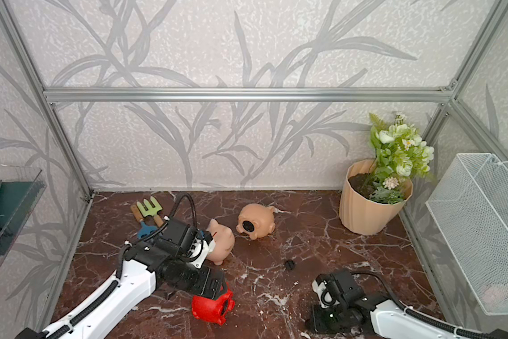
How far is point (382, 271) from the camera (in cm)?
101.4
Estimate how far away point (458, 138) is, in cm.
97.5
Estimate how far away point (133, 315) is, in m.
0.924
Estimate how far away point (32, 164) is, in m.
0.949
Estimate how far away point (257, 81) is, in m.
0.957
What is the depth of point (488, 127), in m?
0.864
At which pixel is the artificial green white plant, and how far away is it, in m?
(402, 155), 0.888 m
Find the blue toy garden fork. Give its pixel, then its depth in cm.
(149, 232), 108.9 cm
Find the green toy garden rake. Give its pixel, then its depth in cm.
(155, 208), 115.8 cm
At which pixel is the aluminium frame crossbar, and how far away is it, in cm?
(414, 94), 95.2 cm
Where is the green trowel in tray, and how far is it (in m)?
(4, 208), 0.757 m
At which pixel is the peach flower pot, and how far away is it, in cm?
(358, 212), 99.5 cm
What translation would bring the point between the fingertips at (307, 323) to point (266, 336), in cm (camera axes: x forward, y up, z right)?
-1.2, -3.2, -11.3
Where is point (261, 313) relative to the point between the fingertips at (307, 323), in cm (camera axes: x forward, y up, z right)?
3.3, 1.6, -12.2
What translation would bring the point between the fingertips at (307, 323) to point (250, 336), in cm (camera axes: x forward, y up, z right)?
-0.7, -3.3, -15.5
